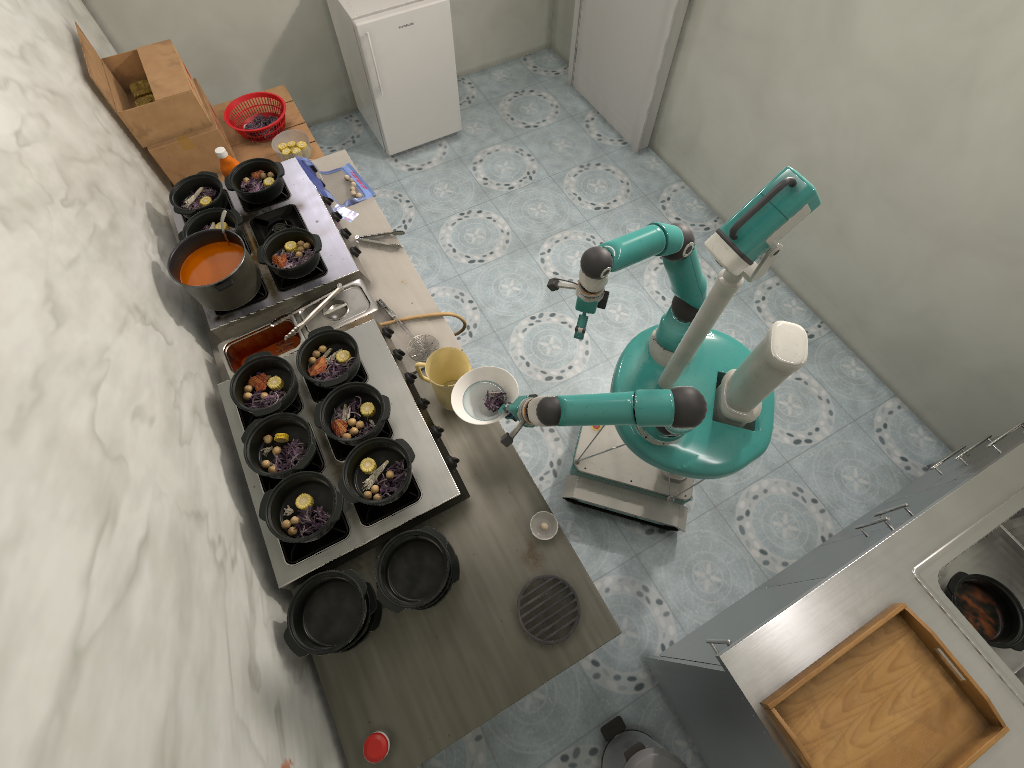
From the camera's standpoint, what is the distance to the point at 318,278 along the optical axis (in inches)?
70.23

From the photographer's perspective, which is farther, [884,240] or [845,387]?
[845,387]

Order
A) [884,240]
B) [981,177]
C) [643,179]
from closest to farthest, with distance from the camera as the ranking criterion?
[981,177]
[884,240]
[643,179]

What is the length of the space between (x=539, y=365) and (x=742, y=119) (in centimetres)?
172.0

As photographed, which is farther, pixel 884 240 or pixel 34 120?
pixel 884 240

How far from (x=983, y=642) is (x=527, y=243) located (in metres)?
2.583

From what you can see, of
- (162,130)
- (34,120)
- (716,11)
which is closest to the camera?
(34,120)

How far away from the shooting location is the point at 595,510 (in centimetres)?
230.8

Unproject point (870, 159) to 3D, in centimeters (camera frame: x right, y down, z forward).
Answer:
(157.9, -98.9, 218.3)

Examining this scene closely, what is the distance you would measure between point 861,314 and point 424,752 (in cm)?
272.4

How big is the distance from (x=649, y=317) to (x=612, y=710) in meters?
1.900

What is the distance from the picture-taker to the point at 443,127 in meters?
3.345

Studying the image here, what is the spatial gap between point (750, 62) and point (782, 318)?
52.04 inches

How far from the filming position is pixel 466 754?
189.2 cm

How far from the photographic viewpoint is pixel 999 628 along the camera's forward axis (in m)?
1.425

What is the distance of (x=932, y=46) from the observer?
182.2 cm

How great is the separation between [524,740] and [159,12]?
12.936ft

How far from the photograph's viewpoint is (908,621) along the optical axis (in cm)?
127.0

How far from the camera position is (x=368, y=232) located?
2041 millimetres

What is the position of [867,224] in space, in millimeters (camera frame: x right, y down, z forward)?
(1664, -747, 2320)

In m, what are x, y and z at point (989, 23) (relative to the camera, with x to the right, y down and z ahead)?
(1.601, -1.209, 1.662)

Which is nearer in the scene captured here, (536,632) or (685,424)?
(685,424)

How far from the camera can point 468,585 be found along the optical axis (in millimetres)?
1439
